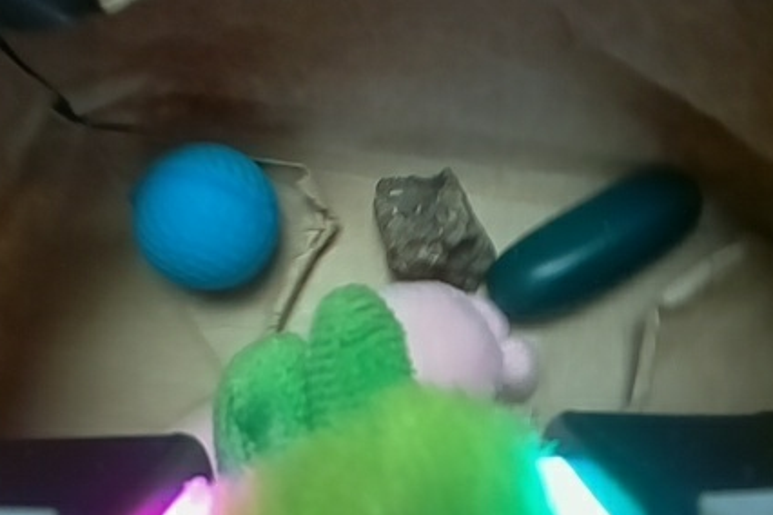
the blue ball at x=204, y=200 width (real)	4.1 centimetres
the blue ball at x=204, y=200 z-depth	16.2 centimetres
